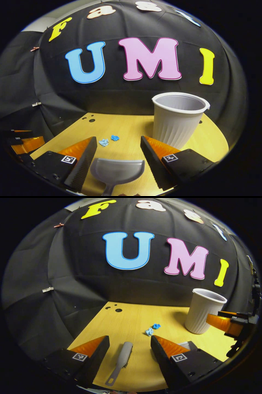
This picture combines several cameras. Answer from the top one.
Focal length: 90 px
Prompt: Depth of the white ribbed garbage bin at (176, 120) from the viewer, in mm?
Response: 204 mm or so.

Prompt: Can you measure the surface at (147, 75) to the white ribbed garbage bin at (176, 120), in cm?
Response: About 30.2 cm, straight-line.

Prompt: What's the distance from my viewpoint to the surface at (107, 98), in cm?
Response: Depth: 54.2 cm.

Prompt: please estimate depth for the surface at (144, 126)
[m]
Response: I'd estimate 0.493 m.

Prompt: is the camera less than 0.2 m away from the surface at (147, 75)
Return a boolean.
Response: False

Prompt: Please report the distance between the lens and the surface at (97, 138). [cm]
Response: Estimated at 39.6 cm.

